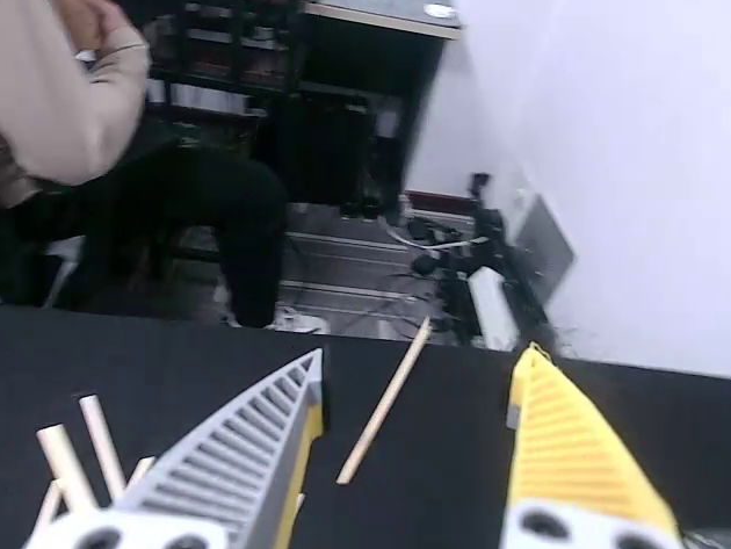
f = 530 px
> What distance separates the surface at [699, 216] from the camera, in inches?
37.5 inches
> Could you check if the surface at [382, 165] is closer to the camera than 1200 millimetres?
no
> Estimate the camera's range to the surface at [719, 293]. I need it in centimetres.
90.1 centimetres
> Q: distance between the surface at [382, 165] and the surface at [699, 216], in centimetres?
121.6 centimetres
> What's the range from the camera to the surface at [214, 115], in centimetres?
177.4 centimetres
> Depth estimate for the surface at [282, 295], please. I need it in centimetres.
151.5 centimetres
